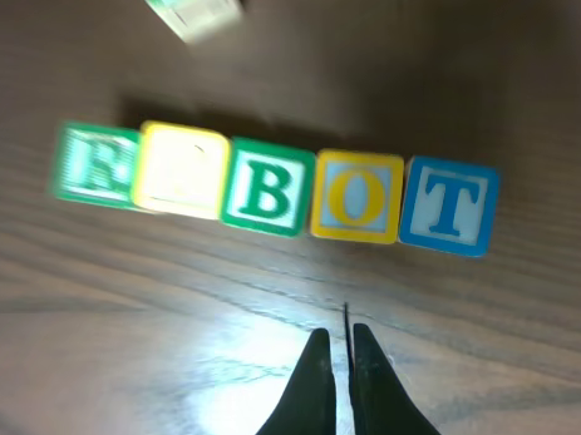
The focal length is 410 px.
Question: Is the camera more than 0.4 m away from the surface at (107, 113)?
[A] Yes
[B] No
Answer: [B] No

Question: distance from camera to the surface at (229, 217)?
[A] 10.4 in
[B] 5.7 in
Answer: [B] 5.7 in

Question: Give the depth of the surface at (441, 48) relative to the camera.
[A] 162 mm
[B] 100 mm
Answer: [A] 162 mm

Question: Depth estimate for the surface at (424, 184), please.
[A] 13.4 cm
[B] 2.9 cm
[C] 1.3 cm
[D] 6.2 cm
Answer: [A] 13.4 cm

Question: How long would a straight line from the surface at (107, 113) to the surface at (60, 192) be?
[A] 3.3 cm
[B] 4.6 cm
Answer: [B] 4.6 cm

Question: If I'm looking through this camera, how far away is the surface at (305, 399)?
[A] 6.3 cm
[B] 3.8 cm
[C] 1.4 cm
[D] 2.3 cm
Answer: [A] 6.3 cm

